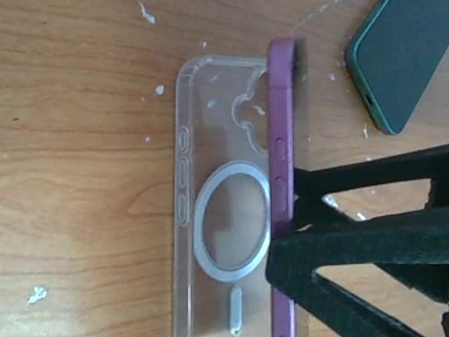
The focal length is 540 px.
Question: Starting from the middle of the photo, should the arm slide left or right to avoid the dark phone at column 397, row 47?
Options: right | left
Answer: left

Question: After a left-right flip of the image, is the purple-edged phone at column 282, row 50 to the left or right of the dark phone at column 397, row 47?
Options: left | right
Answer: right

Question: If the dark phone at column 397, row 47 and the purple-edged phone at column 282, row 50 were towed in a line straight toward the camera, would the purple-edged phone at column 282, row 50 be in front?
Options: no | yes
Answer: yes

